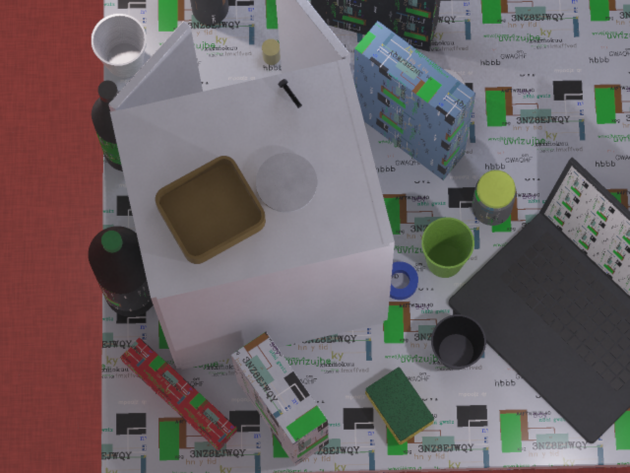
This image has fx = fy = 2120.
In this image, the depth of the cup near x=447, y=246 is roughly 11 feet.
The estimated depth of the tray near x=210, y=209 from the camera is 10 feet.
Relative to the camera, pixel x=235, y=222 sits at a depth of 10 feet.
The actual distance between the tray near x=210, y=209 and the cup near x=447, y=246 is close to 2 feet.
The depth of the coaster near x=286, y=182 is 10 feet.
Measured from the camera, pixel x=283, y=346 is 11 feet away.
